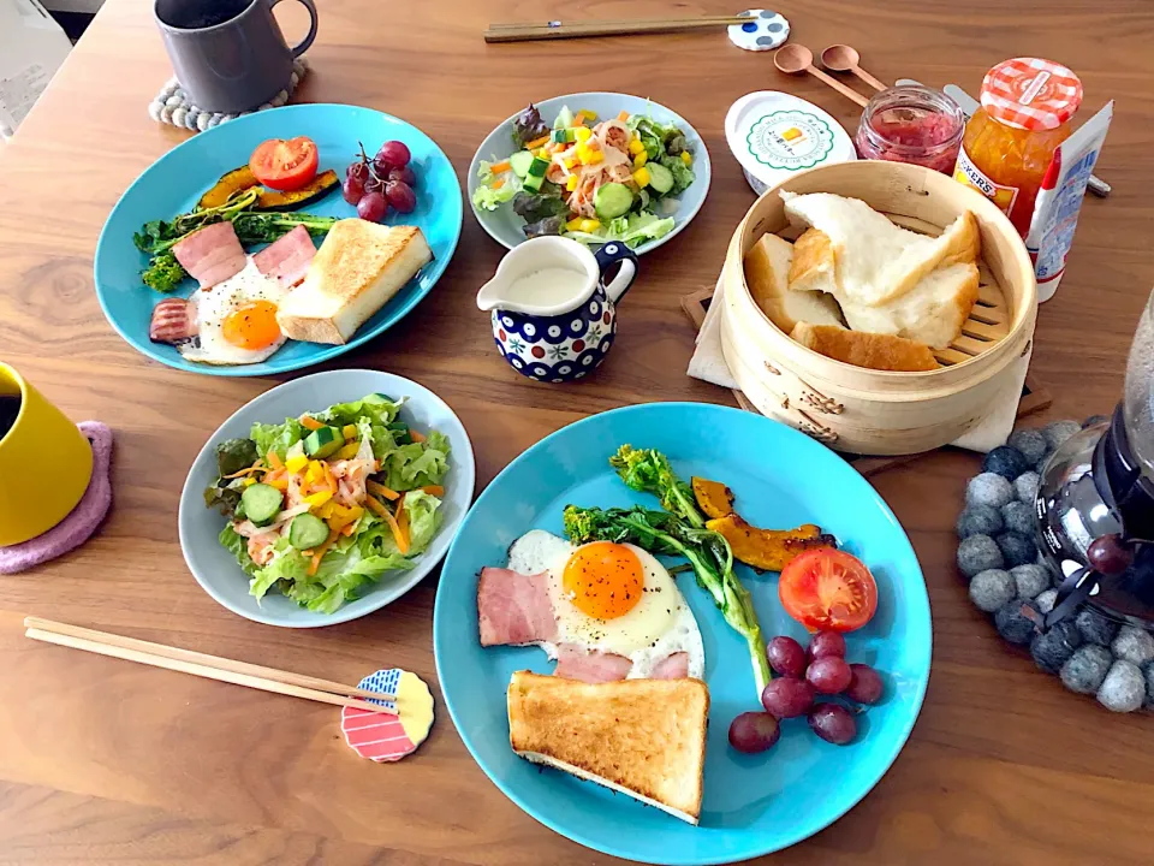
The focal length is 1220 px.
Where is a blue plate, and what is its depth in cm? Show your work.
Location: (236, 152)
Opposite edges: (95, 267), (452, 170)
Apparent size = √((452 − 95)² + (267 − 170)²) = 370 px
Physical size ≈ 26.6 cm
Depth = focal length × physical size ÷ apparent size = 1220 × 26.6 ÷ 370 = 87.7 cm
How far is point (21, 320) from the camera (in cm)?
84.4
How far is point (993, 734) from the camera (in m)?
0.631
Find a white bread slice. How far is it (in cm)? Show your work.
Location: (617, 734)
Opposite edges: (509, 705), (703, 760)
Apparent size = √((703 − 509)² + (760 − 705)²) = 202 px
Physical size ≈ 10.3 cm
Depth = focal length × physical size ÷ apparent size = 1220 × 10.3 ÷ 202 = 62.2 cm
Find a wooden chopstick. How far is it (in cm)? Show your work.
Location: (201, 664)
Opposite edges: (24, 624), (392, 700)
Apparent size = √((392 − 24)² + (700 − 624)²) = 376 px
Physical size ≈ 20.9 cm
Depth = focal length × physical size ÷ apparent size = 1220 × 20.9 ÷ 376 = 67.8 cm
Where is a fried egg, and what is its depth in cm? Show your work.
Location: (612, 601)
Opposite edges: (516, 541), (703, 657)
Apparent size = √((703 − 516)² + (657 − 541)²) = 220 px
Physical size ≈ 12.0 cm
Depth = focal length × physical size ÷ apparent size = 1220 × 12.0 ÷ 220 = 66.5 cm
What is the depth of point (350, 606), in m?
0.675
